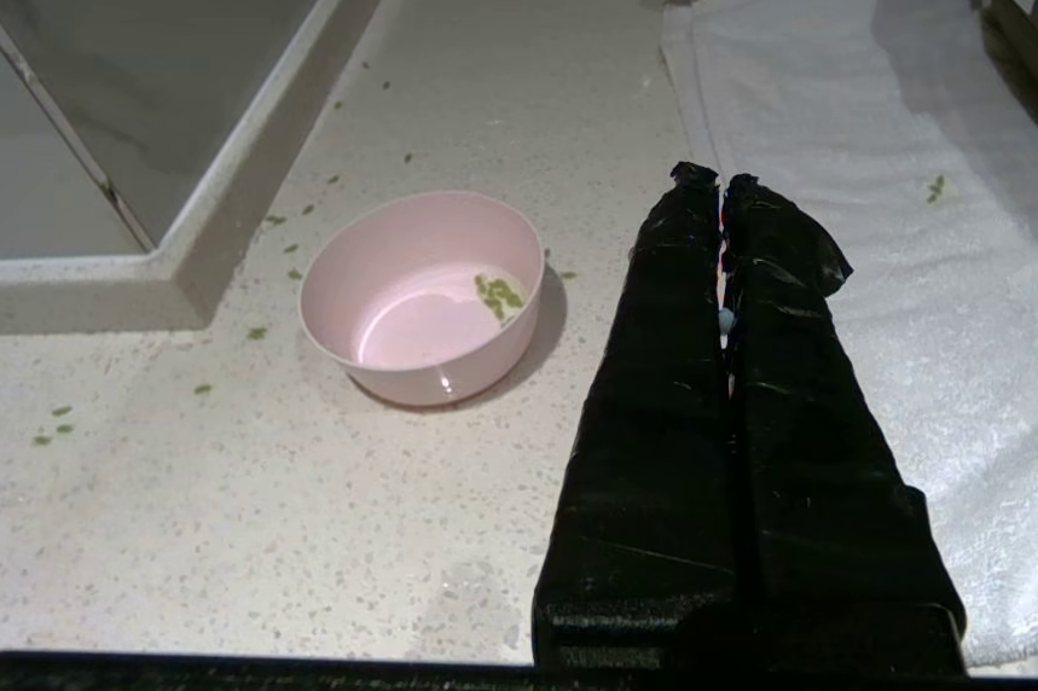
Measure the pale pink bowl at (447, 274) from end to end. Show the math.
Physical size ~ 11.6 cm
Edge pixels: (353, 376), (510, 208)
Size in pixels = sqrt((510 - 353)**2 + (376 - 208)**2) = 230 px
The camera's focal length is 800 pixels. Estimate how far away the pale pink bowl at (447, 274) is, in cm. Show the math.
Depth = focal length * physical size / size in pixels = 800 * 11.6 / 230 = 40.3 cm
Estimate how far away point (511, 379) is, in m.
0.39
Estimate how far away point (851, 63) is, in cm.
54.9
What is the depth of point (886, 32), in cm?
56.6
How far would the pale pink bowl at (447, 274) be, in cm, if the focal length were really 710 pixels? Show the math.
Depth = focal length * physical size / size in pixels = 710 * 11.6 / 230 = 35.8 cm
